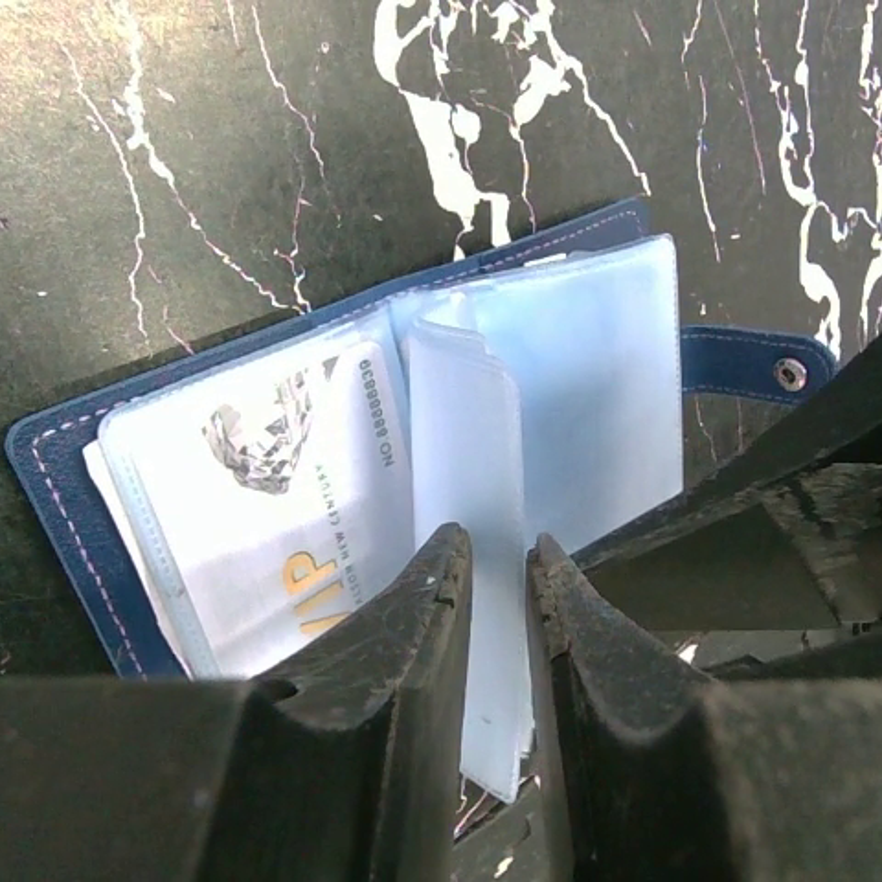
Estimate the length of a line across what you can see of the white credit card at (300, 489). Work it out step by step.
True size ≈ 5.8 cm
Opposite edges: (141, 563), (406, 440)
Size in pixels = √((406 - 141)² + (563 - 440)²) = 292 px
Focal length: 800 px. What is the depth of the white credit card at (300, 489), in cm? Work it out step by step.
Depth = focal length × true size / size in pixels = 800 × 5.8 / 292 = 15.9 cm
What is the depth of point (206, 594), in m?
0.151
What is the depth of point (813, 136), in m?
0.263
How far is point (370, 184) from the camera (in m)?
0.166
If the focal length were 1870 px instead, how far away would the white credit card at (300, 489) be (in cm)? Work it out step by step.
Depth = focal length × true size / size in pixels = 1870 × 5.8 / 292 = 37.1 cm
